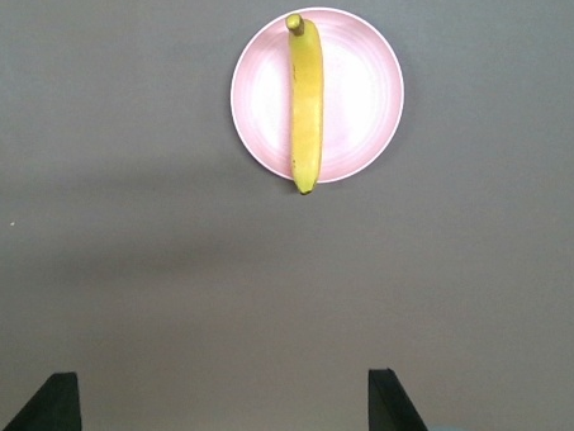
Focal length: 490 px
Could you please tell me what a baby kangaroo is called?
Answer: A joey.
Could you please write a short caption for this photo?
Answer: A yellow banana rests on a pink plate on a plain grey surface.
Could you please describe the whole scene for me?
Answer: A round pink plate sits on a plain grey surface near the top of the view, with a single yellow banana lying across it. Two dark gripper fingers reach in from the bottom edge, and most of the surface between them and the plate is empty.
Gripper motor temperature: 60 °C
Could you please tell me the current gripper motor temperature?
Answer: The gripper motor temperature is 60 °C.
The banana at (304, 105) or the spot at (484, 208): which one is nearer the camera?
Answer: The banana at (304, 105).
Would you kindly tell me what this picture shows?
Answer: The picture shows a banana lying on a round pink plate, with the dark tips of a gripper visible at the bottom edge.
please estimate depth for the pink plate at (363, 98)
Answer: About 0.568 m.
